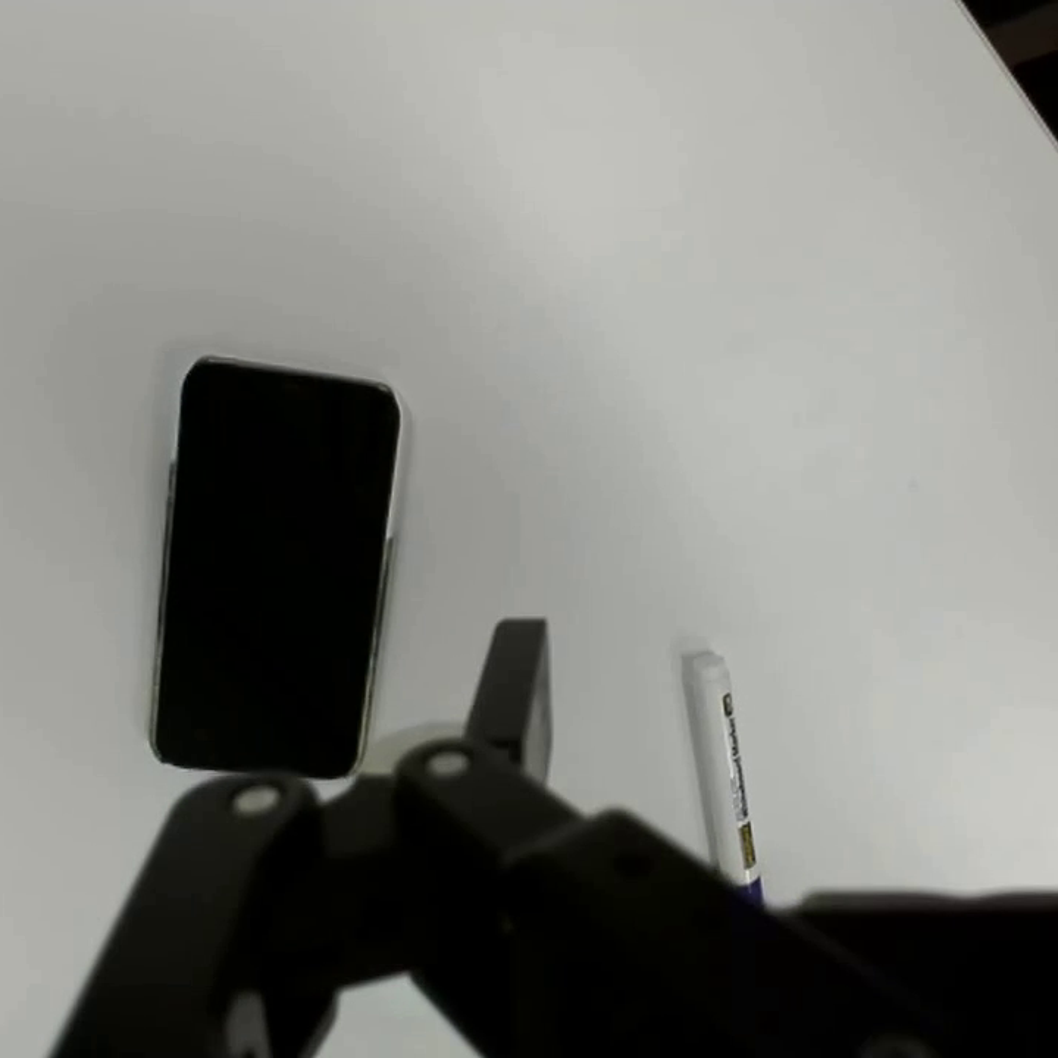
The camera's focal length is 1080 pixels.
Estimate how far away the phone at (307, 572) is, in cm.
36.3
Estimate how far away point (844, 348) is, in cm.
39.2
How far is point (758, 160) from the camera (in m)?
0.370
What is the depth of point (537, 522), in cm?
39.2
